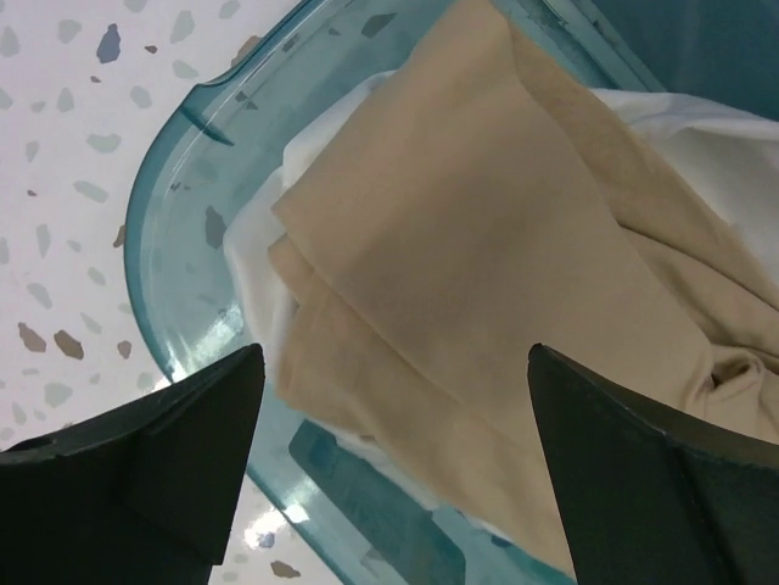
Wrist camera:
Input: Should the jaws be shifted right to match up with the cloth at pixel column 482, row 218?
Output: yep
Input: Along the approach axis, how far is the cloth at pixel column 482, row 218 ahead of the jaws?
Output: Roughly 59 millimeters ahead of the tips.
